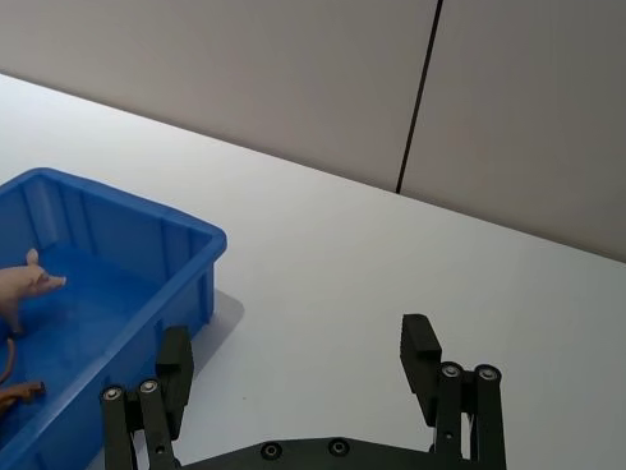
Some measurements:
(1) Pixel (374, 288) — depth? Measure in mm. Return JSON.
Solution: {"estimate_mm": 418}
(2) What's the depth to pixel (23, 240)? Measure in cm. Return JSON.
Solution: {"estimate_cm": 38.1}
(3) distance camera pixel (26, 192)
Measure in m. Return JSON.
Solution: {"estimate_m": 0.371}
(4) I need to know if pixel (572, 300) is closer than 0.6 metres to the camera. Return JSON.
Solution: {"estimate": true}
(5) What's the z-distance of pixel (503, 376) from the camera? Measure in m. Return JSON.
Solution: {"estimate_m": 0.360}
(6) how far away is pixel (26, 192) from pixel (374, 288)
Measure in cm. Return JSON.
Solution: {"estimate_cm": 28.5}
